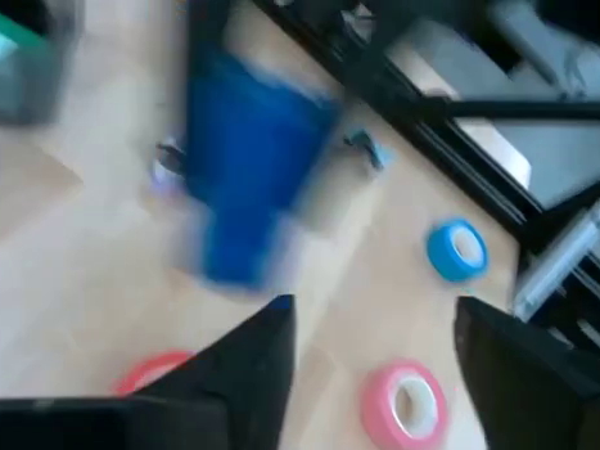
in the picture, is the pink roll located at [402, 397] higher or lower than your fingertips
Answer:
lower
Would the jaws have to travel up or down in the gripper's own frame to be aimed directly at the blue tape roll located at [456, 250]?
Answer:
down
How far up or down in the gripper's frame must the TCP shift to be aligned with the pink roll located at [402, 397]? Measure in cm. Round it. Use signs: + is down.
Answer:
17
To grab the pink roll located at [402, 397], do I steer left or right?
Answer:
right
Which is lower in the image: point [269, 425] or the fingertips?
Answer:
point [269, 425]
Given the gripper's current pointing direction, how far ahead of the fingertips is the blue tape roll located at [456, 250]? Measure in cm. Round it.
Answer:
28
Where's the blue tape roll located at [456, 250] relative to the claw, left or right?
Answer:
right
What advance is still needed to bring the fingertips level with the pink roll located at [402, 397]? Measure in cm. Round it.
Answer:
16
